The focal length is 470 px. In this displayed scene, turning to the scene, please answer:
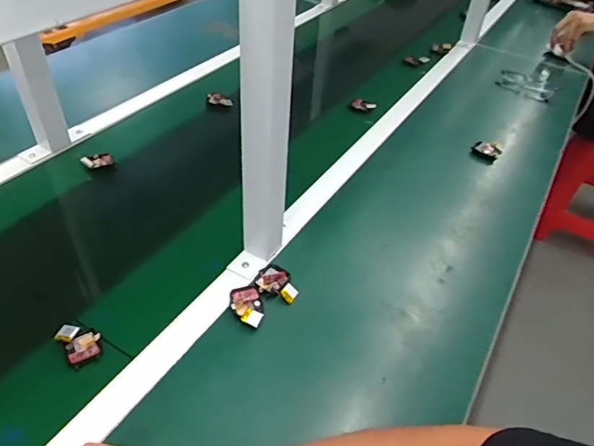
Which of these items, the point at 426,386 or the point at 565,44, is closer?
the point at 426,386

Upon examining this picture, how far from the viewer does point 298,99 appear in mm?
1561

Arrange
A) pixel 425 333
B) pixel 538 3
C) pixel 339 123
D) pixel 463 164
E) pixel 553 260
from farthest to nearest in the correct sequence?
pixel 553 260 → pixel 538 3 → pixel 339 123 → pixel 463 164 → pixel 425 333

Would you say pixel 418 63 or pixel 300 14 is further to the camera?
pixel 300 14

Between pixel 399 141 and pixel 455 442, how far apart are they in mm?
595

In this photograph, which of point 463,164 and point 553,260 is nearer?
point 463,164

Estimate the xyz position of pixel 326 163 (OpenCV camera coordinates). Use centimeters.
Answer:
(6.1, -12.5, 99.3)

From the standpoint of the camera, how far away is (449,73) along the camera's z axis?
42.14 inches

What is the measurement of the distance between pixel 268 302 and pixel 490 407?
1.121m

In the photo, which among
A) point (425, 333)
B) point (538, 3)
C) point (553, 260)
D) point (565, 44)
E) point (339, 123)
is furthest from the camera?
point (553, 260)

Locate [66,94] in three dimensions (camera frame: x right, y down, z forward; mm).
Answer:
(-527, -293, 1085)

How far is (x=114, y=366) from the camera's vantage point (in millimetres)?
524

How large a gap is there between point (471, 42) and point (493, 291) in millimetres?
722

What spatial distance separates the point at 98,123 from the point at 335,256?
1.615 feet

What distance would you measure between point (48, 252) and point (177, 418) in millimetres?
749

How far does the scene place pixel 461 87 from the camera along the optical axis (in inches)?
41.24

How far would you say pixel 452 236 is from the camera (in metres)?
0.688

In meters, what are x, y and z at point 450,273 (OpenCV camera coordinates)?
(0.209, 0.069, 0.644)

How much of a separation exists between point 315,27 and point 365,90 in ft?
1.072

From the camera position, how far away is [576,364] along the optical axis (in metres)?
1.363

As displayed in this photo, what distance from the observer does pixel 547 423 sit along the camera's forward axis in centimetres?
138.3

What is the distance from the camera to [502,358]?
1.424m

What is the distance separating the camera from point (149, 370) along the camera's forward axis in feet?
1.739
